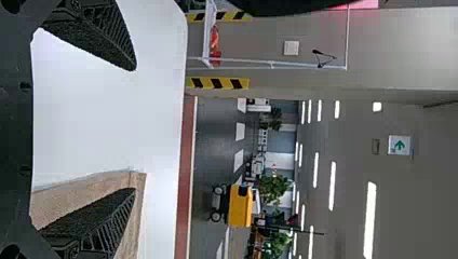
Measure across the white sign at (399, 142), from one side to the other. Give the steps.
Physical span ≈ 21.6 cm
Opposite edges: (399, 136), (399, 154)
Span in the image = 154 − 136 = 18 px
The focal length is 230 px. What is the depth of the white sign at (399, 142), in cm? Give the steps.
Distance from the camera = focal length × physical span / span in the image = 230 × 21.6 / 18 = 276.0 cm
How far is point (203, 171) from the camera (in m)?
3.785
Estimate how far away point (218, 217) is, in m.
4.752
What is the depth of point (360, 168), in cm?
433.9
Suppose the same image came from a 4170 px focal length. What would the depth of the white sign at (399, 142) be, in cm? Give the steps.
Distance from the camera = focal length × physical span / span in the image = 4170 × 21.6 / 18 = 5004.0 cm
